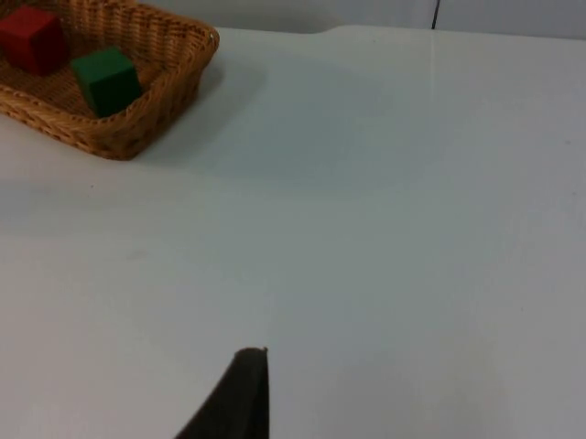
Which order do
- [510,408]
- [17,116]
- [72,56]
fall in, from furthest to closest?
[72,56]
[17,116]
[510,408]

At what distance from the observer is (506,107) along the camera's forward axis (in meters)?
0.62

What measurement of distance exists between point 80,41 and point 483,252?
1.722 feet

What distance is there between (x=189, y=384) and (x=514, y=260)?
0.29 m

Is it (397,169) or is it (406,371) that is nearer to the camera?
(406,371)

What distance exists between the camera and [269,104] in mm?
622

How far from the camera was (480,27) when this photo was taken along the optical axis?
2.317 feet

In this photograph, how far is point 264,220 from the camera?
1.682 feet

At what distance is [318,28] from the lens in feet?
2.41

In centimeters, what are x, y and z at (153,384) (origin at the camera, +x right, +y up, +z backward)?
(-10.1, -10.9, -41.1)

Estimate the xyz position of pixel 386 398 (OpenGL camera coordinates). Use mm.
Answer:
(68, -117, -404)

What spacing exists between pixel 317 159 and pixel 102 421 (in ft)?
1.02

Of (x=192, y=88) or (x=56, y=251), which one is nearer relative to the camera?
(x=56, y=251)

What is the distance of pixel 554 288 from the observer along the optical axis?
1.527 feet

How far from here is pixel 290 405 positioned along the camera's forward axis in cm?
40.0

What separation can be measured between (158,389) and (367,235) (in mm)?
220

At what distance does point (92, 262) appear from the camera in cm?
48.2

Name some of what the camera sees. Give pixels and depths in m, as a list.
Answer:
- basket (138, 128): 0.537 m
